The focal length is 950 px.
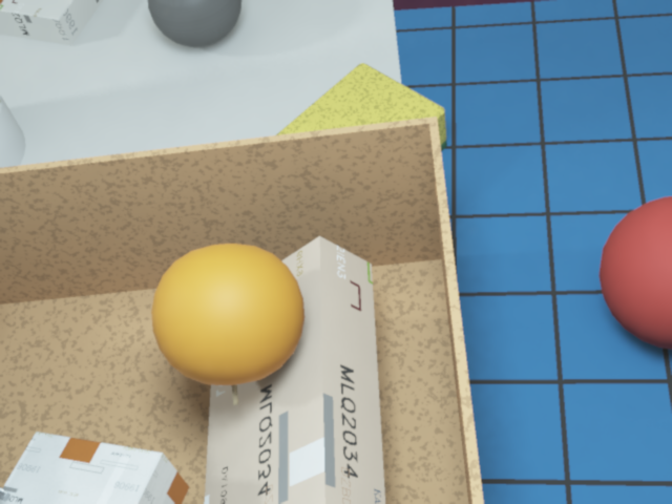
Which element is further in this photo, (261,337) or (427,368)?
(427,368)

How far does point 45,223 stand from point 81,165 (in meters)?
0.06

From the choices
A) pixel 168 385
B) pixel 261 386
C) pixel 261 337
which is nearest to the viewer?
pixel 261 337

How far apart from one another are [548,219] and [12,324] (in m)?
0.33

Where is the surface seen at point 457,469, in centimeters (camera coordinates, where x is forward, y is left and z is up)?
(48.1, -6.1, -11.0)

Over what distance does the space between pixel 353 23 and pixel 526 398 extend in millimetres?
319

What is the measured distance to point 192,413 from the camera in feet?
1.71

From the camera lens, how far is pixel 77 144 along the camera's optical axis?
65.7 cm

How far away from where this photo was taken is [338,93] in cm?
60.0

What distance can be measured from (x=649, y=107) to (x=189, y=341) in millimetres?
351

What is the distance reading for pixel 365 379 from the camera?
0.45 metres

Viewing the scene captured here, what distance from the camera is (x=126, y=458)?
16.67 inches

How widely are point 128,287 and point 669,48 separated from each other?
385mm

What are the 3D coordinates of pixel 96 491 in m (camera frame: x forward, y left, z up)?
(0.416, 0.105, -0.105)

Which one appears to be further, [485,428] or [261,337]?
[485,428]

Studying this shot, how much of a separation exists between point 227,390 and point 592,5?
384mm

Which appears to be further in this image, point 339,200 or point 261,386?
point 339,200

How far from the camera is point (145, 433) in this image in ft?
1.70

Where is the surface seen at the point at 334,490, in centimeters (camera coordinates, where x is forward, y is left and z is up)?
(40.3, 0.1, -10.1)

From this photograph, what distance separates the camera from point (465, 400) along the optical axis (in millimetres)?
374

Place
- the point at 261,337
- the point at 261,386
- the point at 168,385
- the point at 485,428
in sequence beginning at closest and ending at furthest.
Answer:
the point at 261,337, the point at 261,386, the point at 485,428, the point at 168,385

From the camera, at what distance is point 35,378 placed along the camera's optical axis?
0.55m

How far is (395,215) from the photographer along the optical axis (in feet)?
1.71
